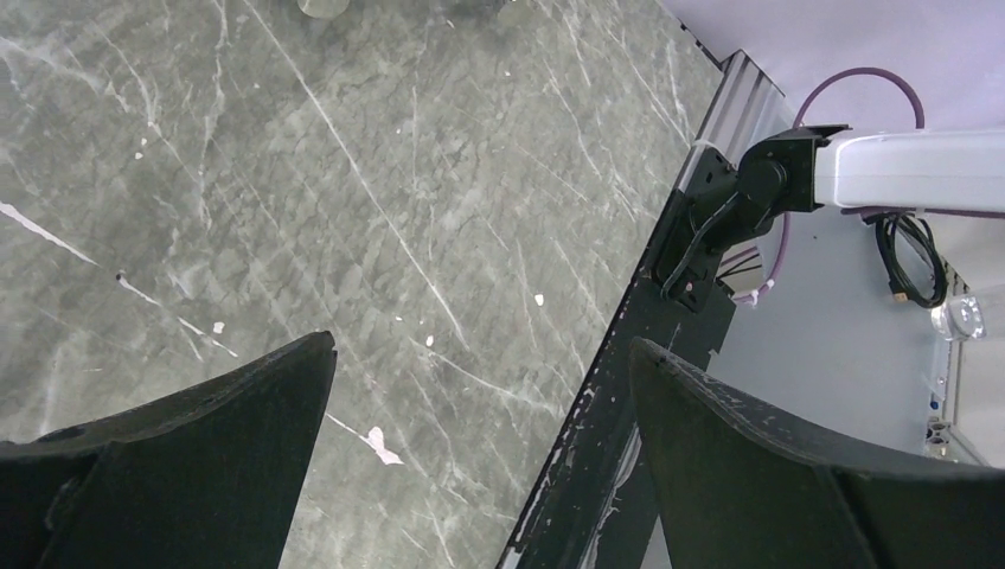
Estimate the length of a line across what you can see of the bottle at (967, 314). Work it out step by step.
Actual size ≈ 6.6 cm
Endpoints: (967, 293), (969, 338)
Apparent size = √((969 - 967)² + (338 - 293)²) = 45 px
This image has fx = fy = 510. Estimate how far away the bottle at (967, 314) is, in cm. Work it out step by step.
Distance from the camera = focal length · actual size / apparent size = 510 · 6.6 / 45 = 74.8 cm
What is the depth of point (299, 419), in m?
0.125
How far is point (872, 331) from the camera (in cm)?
67.0
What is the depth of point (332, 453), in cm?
34.0
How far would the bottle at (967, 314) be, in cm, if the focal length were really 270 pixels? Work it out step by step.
Distance from the camera = focal length · actual size / apparent size = 270 · 6.6 / 45 = 39.6 cm
